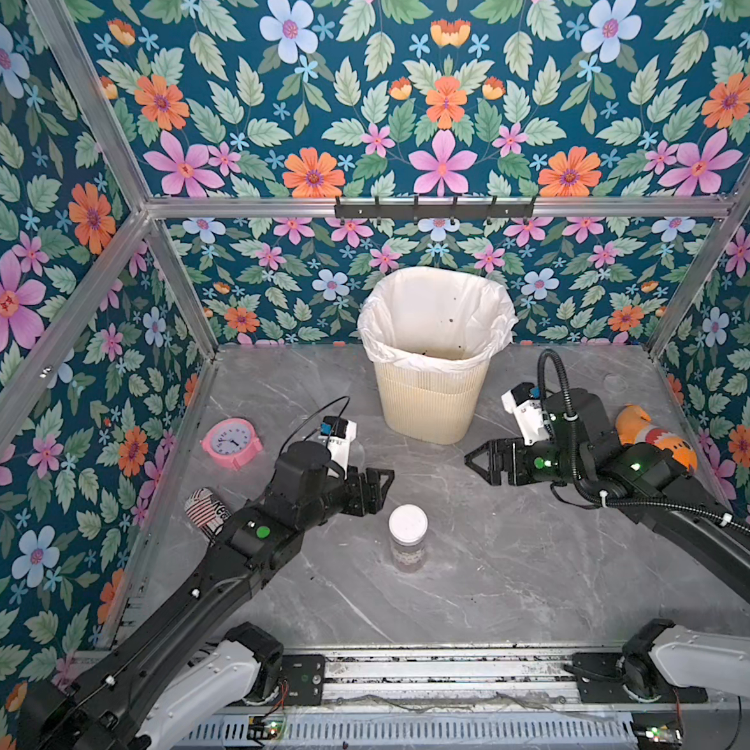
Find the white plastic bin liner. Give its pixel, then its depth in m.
(434, 319), 0.993 m
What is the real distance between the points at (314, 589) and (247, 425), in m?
0.380
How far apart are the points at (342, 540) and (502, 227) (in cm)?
72.7
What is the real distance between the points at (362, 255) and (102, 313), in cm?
52.5
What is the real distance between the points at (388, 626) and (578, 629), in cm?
32.8
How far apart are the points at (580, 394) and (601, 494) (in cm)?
12.3
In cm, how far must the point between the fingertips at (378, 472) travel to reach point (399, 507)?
6.7
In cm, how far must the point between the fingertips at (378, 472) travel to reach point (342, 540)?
21.4
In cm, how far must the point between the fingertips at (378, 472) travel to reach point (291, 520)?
22.1
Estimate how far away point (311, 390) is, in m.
1.141
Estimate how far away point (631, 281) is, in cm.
111.4
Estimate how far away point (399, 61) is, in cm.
76.5
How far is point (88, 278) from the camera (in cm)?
79.5
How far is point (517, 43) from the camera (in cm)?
74.2
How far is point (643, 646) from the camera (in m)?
0.651
